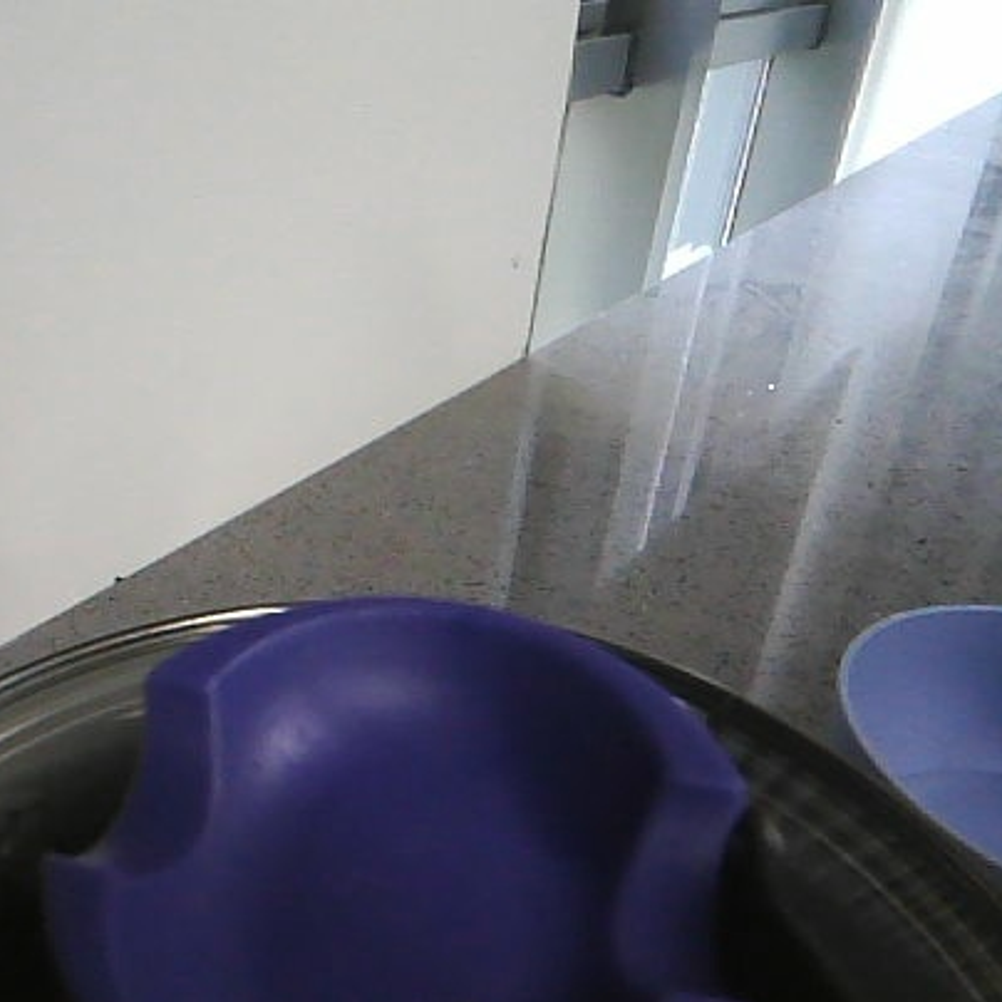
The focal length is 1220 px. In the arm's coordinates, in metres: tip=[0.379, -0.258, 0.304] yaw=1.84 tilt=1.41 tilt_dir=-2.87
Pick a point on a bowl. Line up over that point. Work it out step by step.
Bowl: pixel (385, 928)
Where the gripper would land: (369, 893)
Error right in the image ≈ 0.000 m
Error up in the image ≈ -0.014 m
Image right, in the arm's axes = (cos(yaw), sin(yaw)) = (cos(1.84), sin(1.84)) = (-0.266, 0.964)
Image up, in the arm's axes = (-sin(yaw), cos(yaw)) = (-0.964, -0.266)
Move = error right · image right + error up · image up = 0.000 · (-0.266, 0.964) + (-0.014) · (-0.964, -0.266) = (0.013, 0.004) m
Target = tip + move = (0.379, -0.258) + (0.013, 0.004) = (0.392, -0.254) m
Distance to move = √(0.013² + 0.004²) = 0.014 m
Lined up already (within 0.02 m)? 0.014 < 0.02, so yes
